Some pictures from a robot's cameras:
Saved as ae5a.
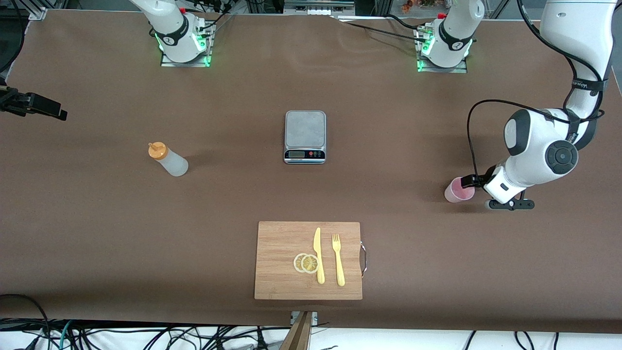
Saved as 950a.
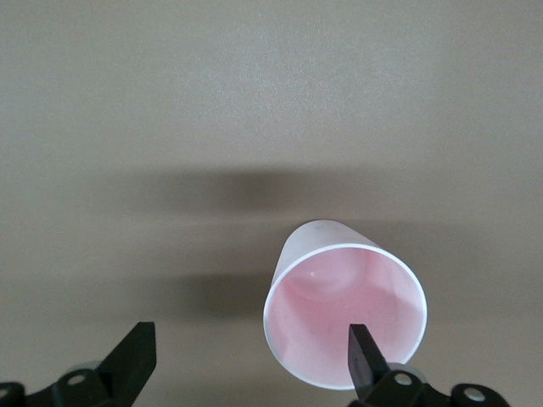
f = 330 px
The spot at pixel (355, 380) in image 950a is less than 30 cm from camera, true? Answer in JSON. {"estimate": true}
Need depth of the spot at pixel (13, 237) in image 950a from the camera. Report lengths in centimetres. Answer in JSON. {"estimate_cm": 22.4}
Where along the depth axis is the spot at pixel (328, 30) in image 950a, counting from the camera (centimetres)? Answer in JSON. {"estimate_cm": 20.0}
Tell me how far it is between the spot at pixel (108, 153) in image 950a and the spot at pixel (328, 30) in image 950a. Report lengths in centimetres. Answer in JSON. {"estimate_cm": 16.0}
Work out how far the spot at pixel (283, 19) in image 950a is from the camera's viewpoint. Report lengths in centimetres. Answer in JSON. {"estimate_cm": 19.8}
